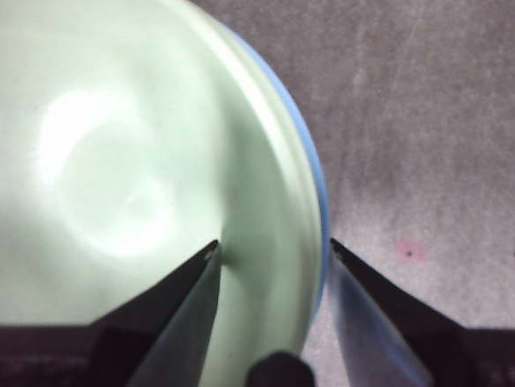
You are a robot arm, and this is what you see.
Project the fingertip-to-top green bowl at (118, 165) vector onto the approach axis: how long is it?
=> Approximately 32mm.
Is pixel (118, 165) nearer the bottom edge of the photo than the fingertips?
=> No.
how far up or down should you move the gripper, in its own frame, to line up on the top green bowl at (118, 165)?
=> Go 18mm up.
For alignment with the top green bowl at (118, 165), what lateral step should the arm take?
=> Best guess: 61mm left.
